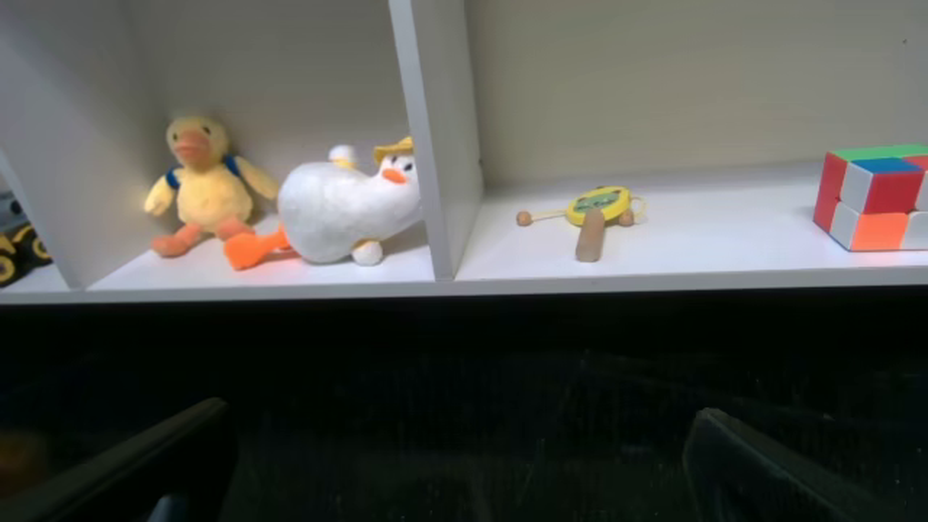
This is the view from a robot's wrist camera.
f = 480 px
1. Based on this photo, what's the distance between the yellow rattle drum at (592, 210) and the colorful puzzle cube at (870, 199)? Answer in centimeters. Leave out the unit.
16.3
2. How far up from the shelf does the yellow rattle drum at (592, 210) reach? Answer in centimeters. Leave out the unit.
2.0
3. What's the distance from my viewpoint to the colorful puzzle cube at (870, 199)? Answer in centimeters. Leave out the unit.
27.0
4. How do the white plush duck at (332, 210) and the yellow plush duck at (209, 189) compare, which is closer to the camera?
white plush duck
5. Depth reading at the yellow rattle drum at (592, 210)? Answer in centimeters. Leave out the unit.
36.0
